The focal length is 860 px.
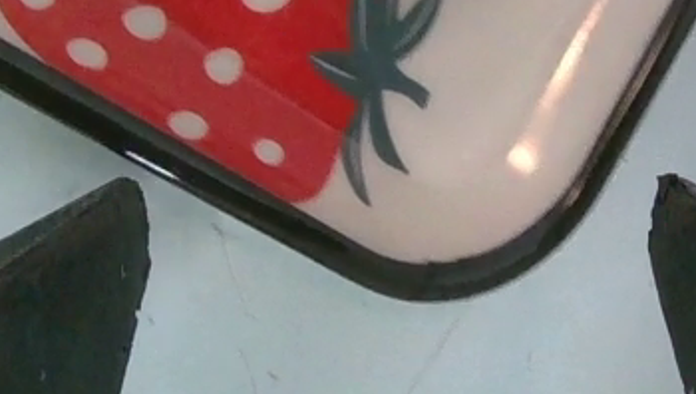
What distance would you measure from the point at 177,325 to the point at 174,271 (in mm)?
11

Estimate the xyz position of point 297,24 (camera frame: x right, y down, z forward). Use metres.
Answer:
(-0.010, -0.034, 0.165)

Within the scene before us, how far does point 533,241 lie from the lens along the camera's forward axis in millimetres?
200

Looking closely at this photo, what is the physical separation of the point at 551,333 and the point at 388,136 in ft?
0.246

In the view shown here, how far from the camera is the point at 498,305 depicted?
20.9 centimetres

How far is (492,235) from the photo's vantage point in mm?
201

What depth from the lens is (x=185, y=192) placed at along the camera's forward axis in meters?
0.165

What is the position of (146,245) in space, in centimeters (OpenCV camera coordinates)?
(-3.3, 0.8, 14.3)

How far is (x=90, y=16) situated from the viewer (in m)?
0.147

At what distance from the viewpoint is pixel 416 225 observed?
191 millimetres

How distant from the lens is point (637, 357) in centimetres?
23.7

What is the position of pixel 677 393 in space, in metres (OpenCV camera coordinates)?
(0.096, 0.056, 0.249)

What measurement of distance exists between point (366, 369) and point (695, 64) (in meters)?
0.117

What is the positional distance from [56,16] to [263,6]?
0.122 ft

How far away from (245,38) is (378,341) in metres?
0.076

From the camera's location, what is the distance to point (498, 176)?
0.198 meters

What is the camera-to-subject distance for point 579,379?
0.229 meters
